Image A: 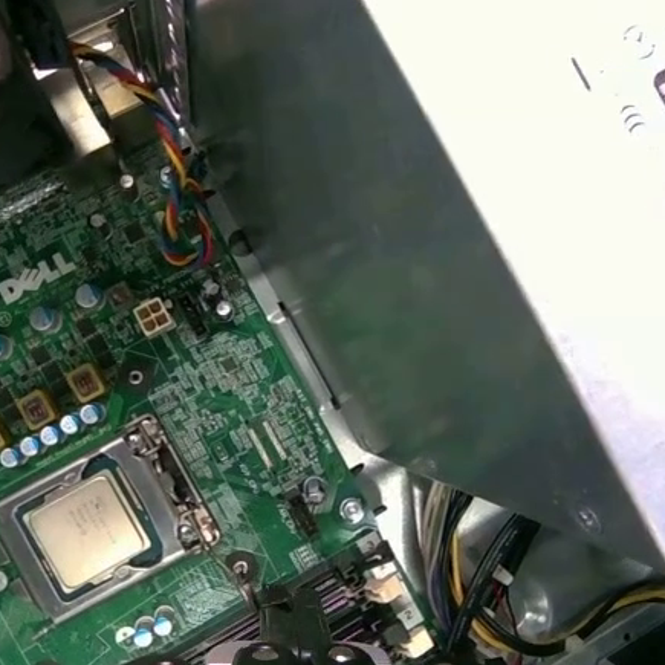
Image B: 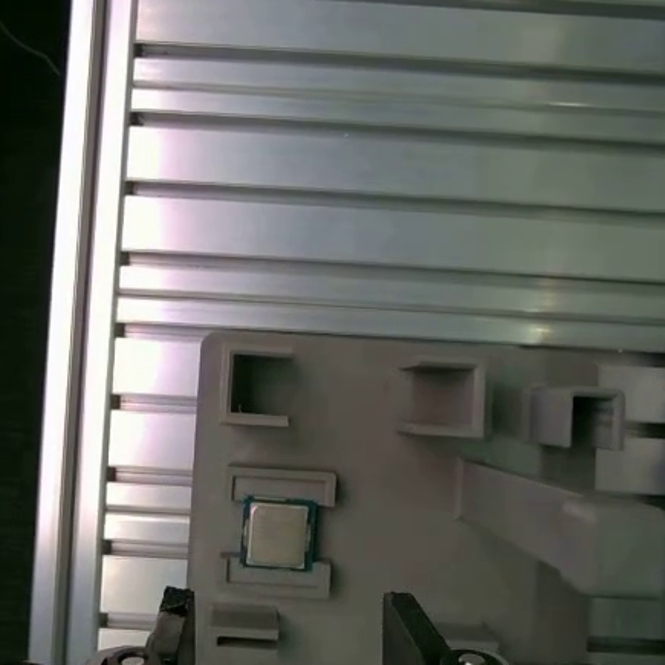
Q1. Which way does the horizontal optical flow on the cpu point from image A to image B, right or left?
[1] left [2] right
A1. [2] right

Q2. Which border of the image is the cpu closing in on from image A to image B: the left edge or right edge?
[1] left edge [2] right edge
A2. [2] right edge

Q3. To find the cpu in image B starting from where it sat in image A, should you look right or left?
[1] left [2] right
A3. [2] right

